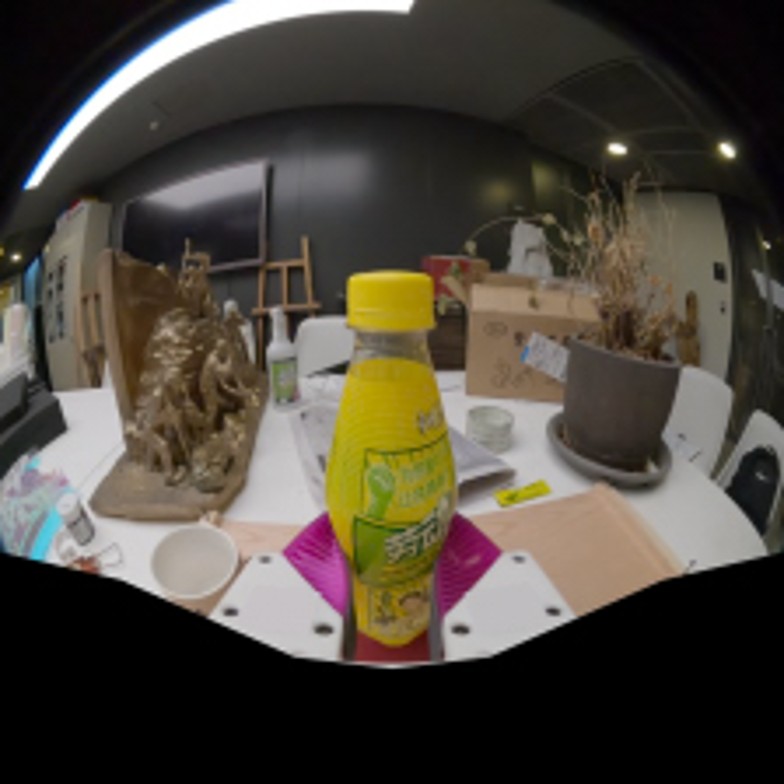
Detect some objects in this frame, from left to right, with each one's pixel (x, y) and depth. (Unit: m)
1. bronze sculpture: [190, 400], 0.388 m
2. white cup: [194, 565], 0.199 m
3. brown paper sheet: [250, 540], 0.305 m
4. white spray bottle: [281, 358], 0.623 m
5. wooden easel: [309, 306], 2.094 m
6. cardboard box: [505, 313], 0.660 m
7. yellow marker: [540, 488], 0.391 m
8. grey plant saucer: [554, 428], 0.506 m
9. brown paper sheet: [593, 544], 0.276 m
10. grey plant pot: [617, 407], 0.355 m

